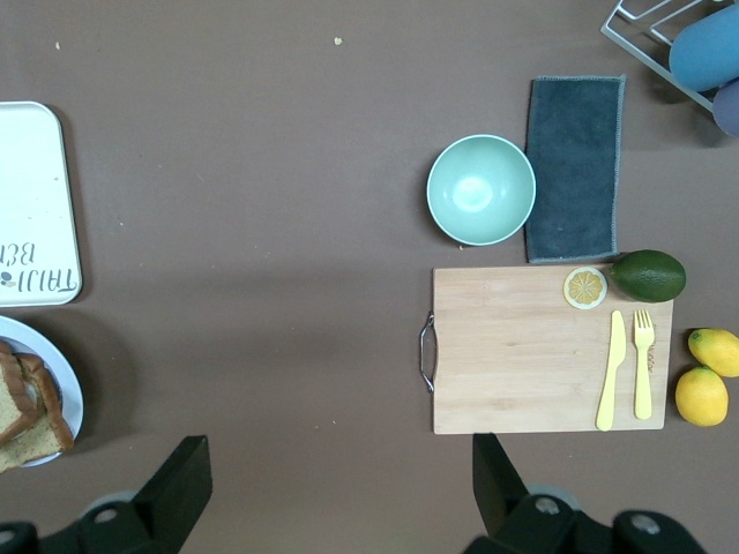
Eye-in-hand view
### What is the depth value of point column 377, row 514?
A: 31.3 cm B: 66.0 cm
B

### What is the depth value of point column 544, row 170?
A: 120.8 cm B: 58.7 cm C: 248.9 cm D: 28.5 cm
B

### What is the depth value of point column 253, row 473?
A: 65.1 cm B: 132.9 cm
A

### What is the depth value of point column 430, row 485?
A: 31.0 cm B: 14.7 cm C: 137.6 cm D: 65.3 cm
D

